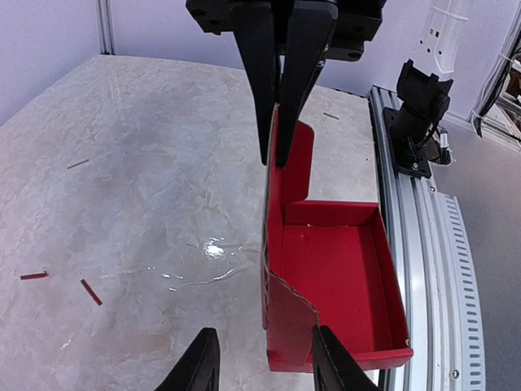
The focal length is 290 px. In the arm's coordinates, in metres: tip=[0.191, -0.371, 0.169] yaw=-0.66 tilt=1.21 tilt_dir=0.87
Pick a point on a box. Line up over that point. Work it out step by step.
Box: pixel (328, 268)
Going straight down, the gripper lands at: (245, 382)
Offset right in the picture ~ 0.056 m
Offset up in the picture ~ 0.074 m
Picture right, in the arm's axes = (cos(yaw), sin(yaw)) = (cos(-0.66), sin(-0.66)) = (0.790, -0.613)
Picture up, in the arm's axes = (-sin(yaw), cos(yaw)) = (0.613, 0.790)
Move = offset right * picture right + offset up * picture up = 0.056 * (0.790, -0.613) + 0.074 * (0.613, 0.790) = (0.090, 0.024) m
Target = tip + move = (0.191, -0.371) + (0.090, 0.024) = (0.281, -0.347) m
Length of the move = sqrt(0.090**2 + 0.024**2) = 0.093 m
Lined up before the move (within 0.02 m)? 0.093 >= 0.02, so no
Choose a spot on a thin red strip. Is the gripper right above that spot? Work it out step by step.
Thin red strip: pixel (84, 283)
Going straight down, the gripper lands at: (245, 382)
Offset right in the picture ~ -0.170 m
Offset up in the picture ~ 0.078 m
Picture right, in the arm's axes = (cos(yaw), sin(yaw)) = (cos(-0.66), sin(-0.66)) = (0.790, -0.613)
Picture up, in the arm's axes = (-sin(yaw), cos(yaw)) = (0.613, 0.790)
Move = offset right * picture right + offset up * picture up = -0.170 * (0.790, -0.613) + 0.078 * (0.613, 0.790) = (-0.086, 0.166) m
Target = tip + move = (0.191, -0.371) + (-0.086, 0.166) = (0.105, -0.205) m
Length of the move = sqrt((-0.086)**2 + 0.166**2) = 0.187 m
Lined up (within 0.02 m)? 0.187 >= 0.02, so no
